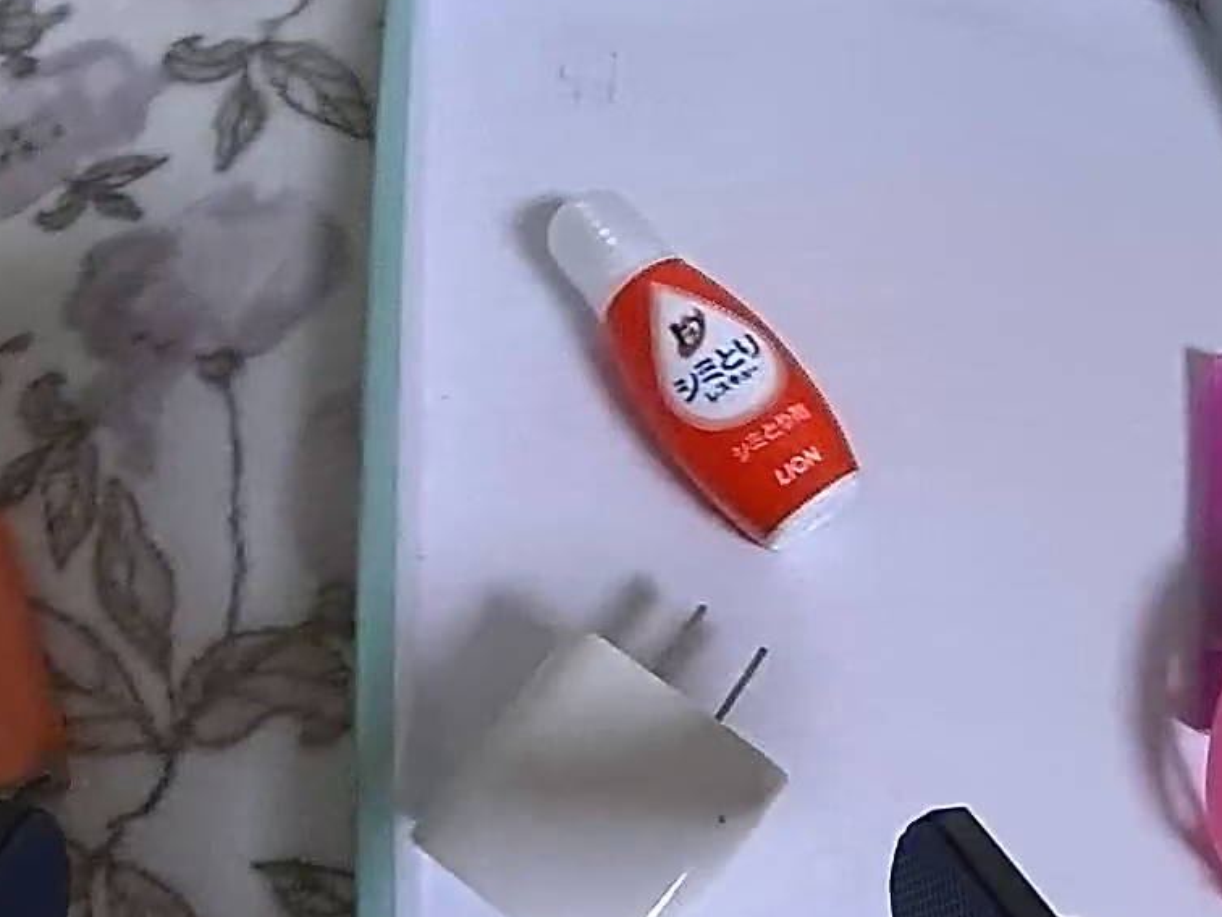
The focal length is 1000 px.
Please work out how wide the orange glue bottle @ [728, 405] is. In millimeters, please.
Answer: Roughly 27 millimeters.
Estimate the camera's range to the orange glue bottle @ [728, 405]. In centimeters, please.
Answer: About 16.3 centimeters.
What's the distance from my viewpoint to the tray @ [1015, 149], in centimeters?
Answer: About 19.4 centimeters.
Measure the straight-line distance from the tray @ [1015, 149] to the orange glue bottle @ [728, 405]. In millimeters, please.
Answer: Looks like 111 millimeters.
